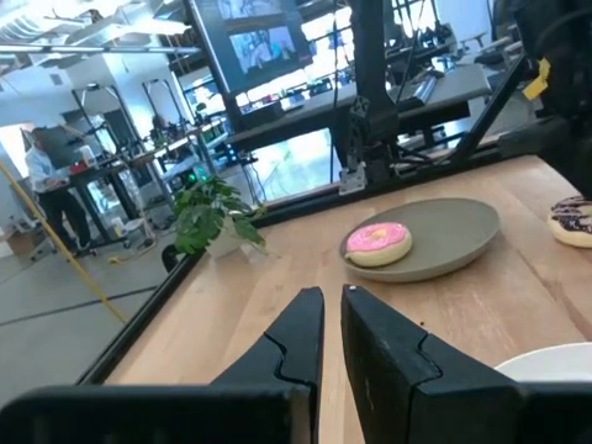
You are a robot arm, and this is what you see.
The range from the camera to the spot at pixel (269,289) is 21.7 inches.
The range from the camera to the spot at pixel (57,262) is 174.4 inches.
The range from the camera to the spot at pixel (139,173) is 162.0 inches.
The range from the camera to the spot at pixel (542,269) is 15.3 inches.
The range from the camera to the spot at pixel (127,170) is 158.5 inches.
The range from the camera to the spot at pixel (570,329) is 12.1 inches.
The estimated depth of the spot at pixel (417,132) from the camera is 44.9 inches.
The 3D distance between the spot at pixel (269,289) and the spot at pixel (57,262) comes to 185.6 inches.
